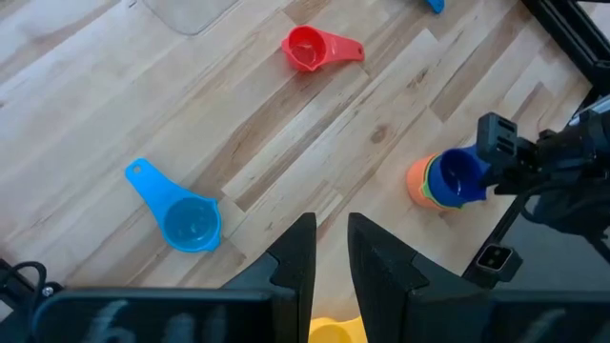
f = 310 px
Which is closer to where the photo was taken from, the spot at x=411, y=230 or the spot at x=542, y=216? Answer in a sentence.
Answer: Measured from the camera, the closer of the spot at x=411, y=230 and the spot at x=542, y=216 is the spot at x=542, y=216.
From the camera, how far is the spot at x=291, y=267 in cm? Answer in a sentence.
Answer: The spot at x=291, y=267 is at a depth of 6.6 centimeters.
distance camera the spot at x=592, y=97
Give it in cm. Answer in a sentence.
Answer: The z-distance from the camera to the spot at x=592, y=97 is 59.8 centimeters.
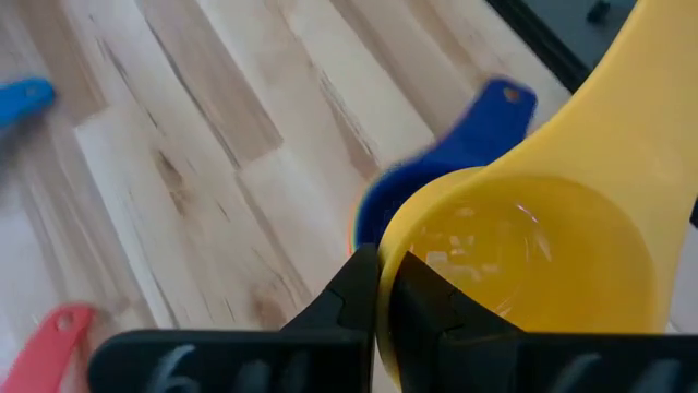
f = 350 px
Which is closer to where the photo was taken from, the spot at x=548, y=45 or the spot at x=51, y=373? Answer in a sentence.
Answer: Measured from the camera, the closer of the spot at x=548, y=45 and the spot at x=51, y=373 is the spot at x=51, y=373.
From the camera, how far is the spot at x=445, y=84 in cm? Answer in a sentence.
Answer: The spot at x=445, y=84 is at a depth of 24.9 centimeters.
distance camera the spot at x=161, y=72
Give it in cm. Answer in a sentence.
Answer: The z-distance from the camera to the spot at x=161, y=72 is 27.4 centimeters.
